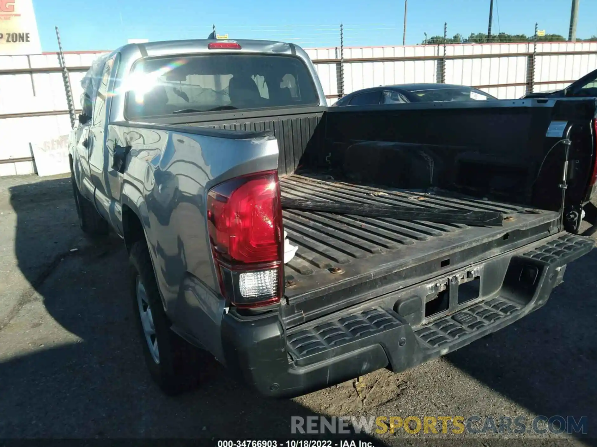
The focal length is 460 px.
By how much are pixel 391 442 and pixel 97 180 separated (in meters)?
3.09

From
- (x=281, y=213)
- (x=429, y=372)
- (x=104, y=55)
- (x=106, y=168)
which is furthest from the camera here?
(x=104, y=55)

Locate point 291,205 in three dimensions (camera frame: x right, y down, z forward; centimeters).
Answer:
(-5, -13, 334)

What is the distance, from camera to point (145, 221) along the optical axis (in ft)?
7.85

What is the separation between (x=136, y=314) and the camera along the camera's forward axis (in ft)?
9.67

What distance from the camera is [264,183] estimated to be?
5.54ft

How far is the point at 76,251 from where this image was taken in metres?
5.54

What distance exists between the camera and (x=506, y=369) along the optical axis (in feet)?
9.30

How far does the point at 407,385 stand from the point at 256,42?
3253mm

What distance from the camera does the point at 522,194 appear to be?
2972 mm

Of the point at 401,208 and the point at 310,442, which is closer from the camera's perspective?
the point at 310,442

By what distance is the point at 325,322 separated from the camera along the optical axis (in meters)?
1.97

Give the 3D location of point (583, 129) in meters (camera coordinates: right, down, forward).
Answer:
(1.62, -0.53, 2.61)

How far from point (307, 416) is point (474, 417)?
894mm

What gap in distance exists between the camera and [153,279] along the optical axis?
2.51m

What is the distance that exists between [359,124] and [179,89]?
1612 millimetres

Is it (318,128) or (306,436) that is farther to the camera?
(318,128)

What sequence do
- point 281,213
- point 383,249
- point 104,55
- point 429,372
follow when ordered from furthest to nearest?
1. point 104,55
2. point 429,372
3. point 383,249
4. point 281,213

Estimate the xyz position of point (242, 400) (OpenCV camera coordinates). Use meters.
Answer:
(-0.33, 1.04, 2.69)

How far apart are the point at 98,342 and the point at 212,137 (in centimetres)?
232

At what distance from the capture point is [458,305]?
237 centimetres

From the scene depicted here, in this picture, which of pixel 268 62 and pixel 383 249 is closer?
pixel 383 249

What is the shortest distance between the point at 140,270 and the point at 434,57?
14.0 meters
